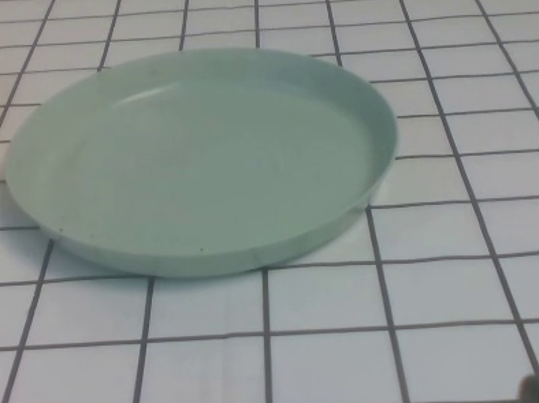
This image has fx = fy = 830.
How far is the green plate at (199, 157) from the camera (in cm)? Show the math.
Actual span ≈ 18.2 cm
Edge pixels: (6, 163), (391, 163)
Apparent span = 391 - 6 = 385 px
Depth = focal length * actual span / apparent span = 830 * 18.2 / 385 = 39.2 cm
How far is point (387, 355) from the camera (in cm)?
31.0
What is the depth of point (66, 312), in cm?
33.7
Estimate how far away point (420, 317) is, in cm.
32.6
